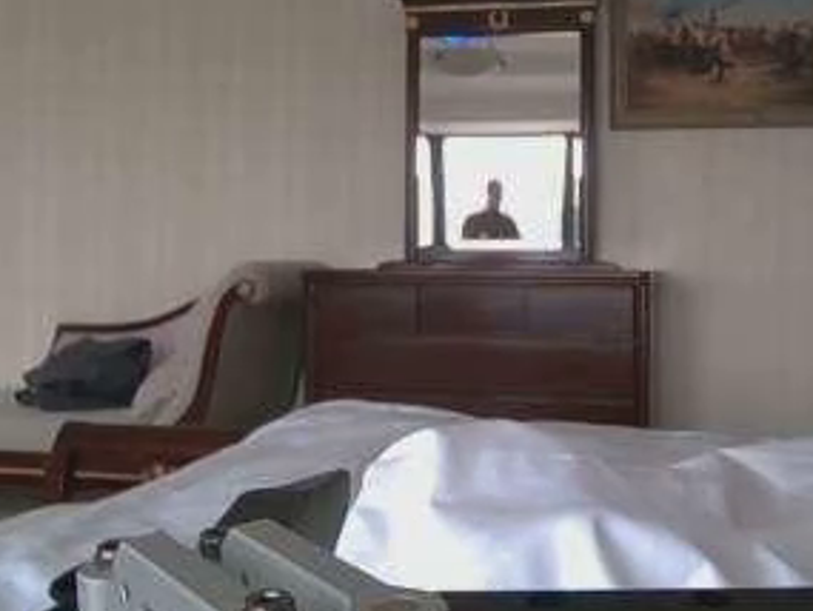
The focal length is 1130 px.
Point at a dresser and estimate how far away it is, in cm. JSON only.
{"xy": [537, 341], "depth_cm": 364.8}
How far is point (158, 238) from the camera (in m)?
4.386
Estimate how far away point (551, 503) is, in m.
0.494
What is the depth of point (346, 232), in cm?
425.9
